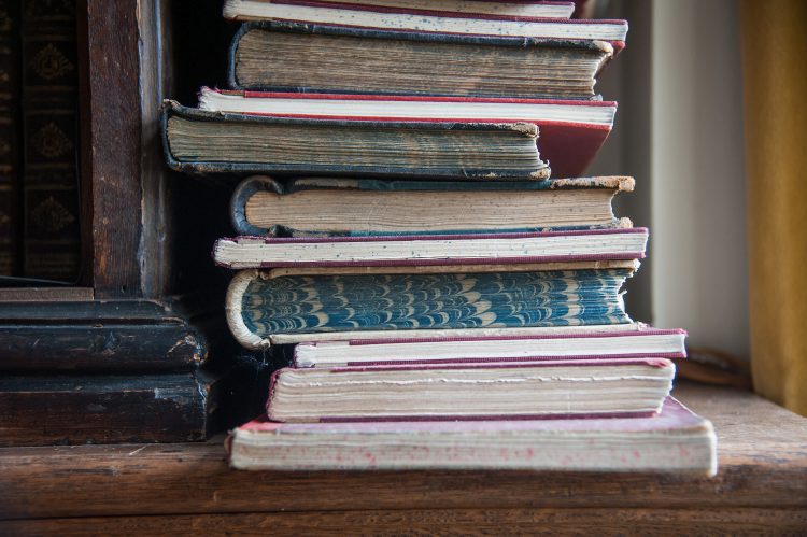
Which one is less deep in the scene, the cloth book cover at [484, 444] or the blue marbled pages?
The cloth book cover, I think.
